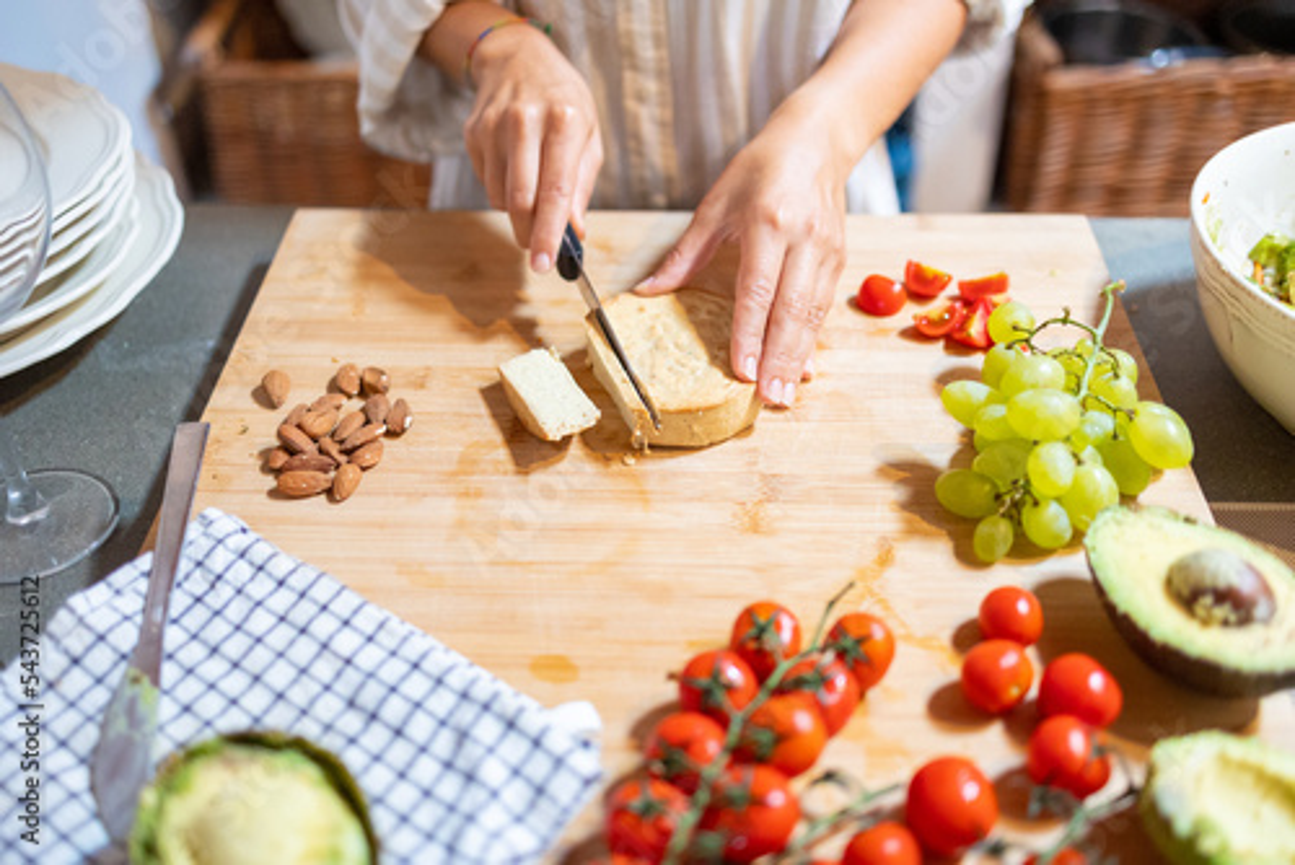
**Question:** Is the block of cheese seen at 674,369 nearer the camera than the knife seen at 143,666, or is it the reverse?
**Answer:** The knife

**Question:** What's the z-distance of the pile of almond from the camera?
**Answer:** 679 millimeters

**Question:** Can you tell if the spot at pixel 879,249 is closer to the camera than the green grape seen at 1045,415? Yes or no?
**Answer:** No

**Question:** Tell me the distance from the viewpoint to the cherry tomato seen at 949,806.
**Answer:** 520 millimeters

**Question:** Based on this photo, what's the distance between the bunch of grape seen at 1052,433 and the knife seen at 143,666?
**Answer:** 353 millimeters

**Question:** Camera distance of the spot at pixel 493,594?
**Answer:** 614 millimeters

**Question:** What depth does the camera see the bunch of grape seen at 1052,433 at?
**Answer:** 613 millimeters

**Question:** Tell me the distance between the camera and the spot at pixel 858,501.
**Answer:** 648 millimeters

